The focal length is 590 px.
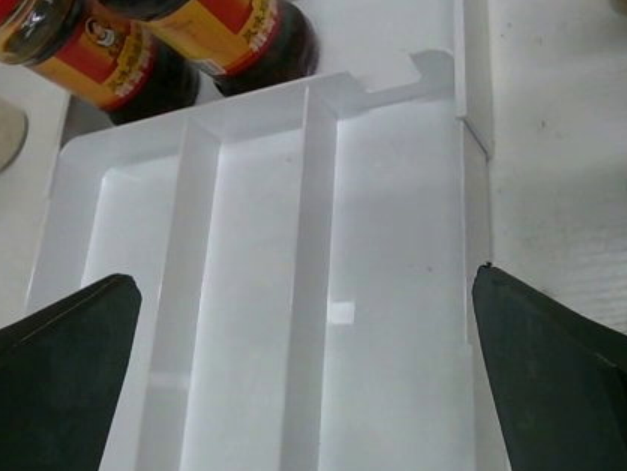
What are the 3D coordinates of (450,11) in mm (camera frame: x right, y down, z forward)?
(72, -118, 304)

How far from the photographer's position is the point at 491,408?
0.730 ft

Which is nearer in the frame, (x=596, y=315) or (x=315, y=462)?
(x=596, y=315)

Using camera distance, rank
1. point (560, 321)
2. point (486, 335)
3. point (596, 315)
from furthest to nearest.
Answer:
point (596, 315)
point (486, 335)
point (560, 321)

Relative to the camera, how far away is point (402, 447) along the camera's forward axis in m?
0.253

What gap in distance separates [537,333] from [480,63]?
0.637 feet

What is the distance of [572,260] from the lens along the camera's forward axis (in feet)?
0.792

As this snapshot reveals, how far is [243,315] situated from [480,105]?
0.159m

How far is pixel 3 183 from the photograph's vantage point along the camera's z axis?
0.472 meters

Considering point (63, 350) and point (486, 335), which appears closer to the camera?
point (63, 350)

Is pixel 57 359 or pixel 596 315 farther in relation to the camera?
pixel 596 315

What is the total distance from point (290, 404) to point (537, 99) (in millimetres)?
177

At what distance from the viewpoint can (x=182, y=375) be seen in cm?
31.5

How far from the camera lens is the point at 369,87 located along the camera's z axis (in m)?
0.298

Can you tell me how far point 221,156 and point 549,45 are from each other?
0.191m

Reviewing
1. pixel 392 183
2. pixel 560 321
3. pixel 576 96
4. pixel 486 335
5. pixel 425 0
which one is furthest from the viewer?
pixel 425 0

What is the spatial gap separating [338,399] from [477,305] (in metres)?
0.143

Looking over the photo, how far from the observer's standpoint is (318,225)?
0.960ft

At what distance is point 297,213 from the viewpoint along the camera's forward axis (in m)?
0.280

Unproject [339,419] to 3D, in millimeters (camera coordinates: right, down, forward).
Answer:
(12, 83, 270)

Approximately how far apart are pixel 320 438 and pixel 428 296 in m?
0.081

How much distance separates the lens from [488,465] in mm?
211

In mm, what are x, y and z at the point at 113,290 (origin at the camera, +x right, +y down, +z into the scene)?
(-45, 12, 135)
